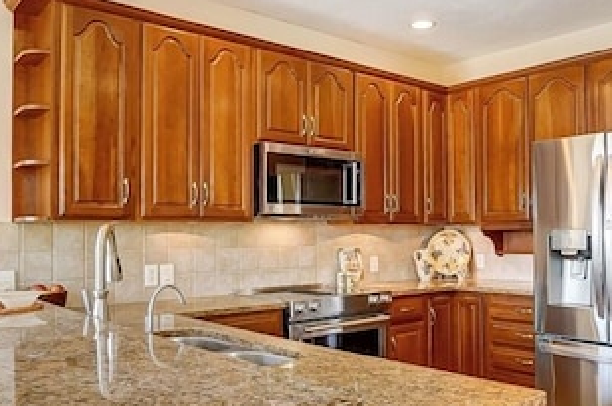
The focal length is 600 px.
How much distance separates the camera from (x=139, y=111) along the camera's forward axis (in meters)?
3.21

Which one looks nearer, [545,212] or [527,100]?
[545,212]

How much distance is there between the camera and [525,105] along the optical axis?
3949mm

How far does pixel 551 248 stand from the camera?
10.2 ft

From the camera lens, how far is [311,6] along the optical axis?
150 inches

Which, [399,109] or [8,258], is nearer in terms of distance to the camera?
[8,258]

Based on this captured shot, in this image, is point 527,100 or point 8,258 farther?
point 527,100

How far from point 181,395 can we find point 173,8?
3.19m

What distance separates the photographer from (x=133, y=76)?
3.20m

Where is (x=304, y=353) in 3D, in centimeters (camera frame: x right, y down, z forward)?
(0, 43, 169)

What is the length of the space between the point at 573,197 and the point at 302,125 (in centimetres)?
164

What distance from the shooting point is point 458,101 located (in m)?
4.44

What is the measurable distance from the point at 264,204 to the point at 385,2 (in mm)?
1408

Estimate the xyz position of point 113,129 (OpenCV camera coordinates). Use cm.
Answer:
(-90, -34, 313)

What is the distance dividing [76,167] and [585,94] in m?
2.89

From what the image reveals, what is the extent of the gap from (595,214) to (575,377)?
0.87 metres

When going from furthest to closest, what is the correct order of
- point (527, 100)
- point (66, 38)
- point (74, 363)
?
point (527, 100) > point (66, 38) > point (74, 363)

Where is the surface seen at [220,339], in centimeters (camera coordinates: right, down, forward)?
(-27, 45, 200)

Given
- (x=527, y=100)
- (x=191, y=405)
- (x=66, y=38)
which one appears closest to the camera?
(x=191, y=405)

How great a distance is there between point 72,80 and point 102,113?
0.61 ft

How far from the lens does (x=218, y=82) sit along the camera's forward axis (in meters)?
3.46

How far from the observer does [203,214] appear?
11.0 feet

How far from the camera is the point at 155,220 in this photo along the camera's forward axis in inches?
126
